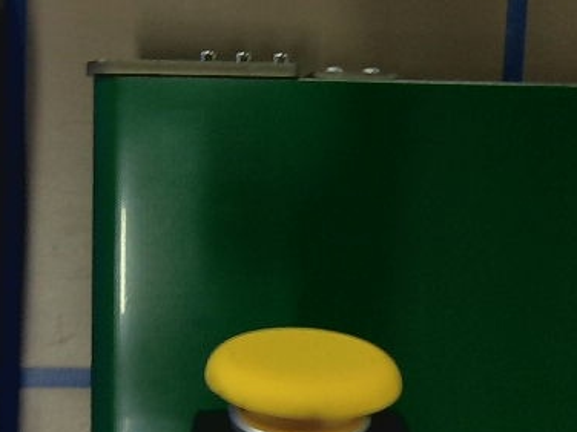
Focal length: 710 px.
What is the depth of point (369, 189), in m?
0.28
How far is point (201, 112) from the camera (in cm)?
27.0
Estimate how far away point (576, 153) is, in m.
0.28
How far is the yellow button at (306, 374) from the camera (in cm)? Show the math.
True span ≈ 3.9 cm
Endpoints: (206, 367), (400, 381)
Apparent span = √((400 - 206)² + (381 - 367)²) = 195 px
Distance = focal length · true span / apparent span = 710 · 3.9 / 195 = 14.2 cm
